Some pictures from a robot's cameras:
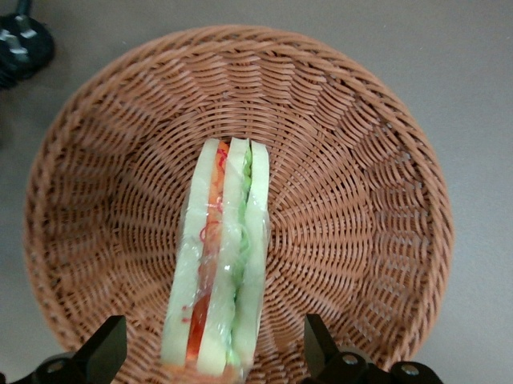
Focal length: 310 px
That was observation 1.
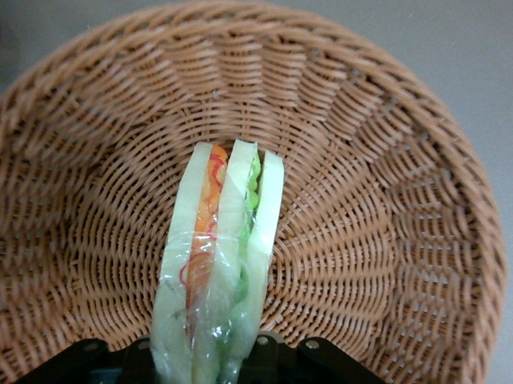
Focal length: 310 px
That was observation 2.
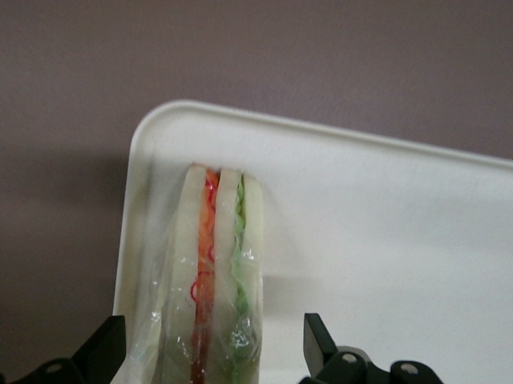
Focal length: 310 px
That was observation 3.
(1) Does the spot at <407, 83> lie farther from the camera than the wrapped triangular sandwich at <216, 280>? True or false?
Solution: true
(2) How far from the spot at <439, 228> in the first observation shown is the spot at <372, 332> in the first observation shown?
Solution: 9.5 cm
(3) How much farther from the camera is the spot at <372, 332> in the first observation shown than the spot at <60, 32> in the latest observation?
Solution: 4.8 cm
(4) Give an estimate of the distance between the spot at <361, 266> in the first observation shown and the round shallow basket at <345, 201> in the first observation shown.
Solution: 5.7 cm
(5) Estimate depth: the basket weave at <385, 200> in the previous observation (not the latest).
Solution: 19.7 cm
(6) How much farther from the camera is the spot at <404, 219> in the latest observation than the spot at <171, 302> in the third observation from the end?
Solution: 6.2 cm
